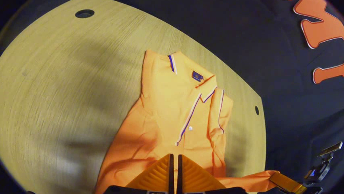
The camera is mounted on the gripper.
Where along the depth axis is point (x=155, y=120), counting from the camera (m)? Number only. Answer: 0.226
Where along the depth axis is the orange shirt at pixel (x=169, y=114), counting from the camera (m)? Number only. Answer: 0.249
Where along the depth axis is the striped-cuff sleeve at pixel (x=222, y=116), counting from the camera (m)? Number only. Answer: 0.338
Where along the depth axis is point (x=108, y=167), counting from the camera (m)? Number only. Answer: 0.153
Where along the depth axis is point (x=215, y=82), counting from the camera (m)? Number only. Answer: 0.377
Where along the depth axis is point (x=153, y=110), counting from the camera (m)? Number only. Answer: 0.232
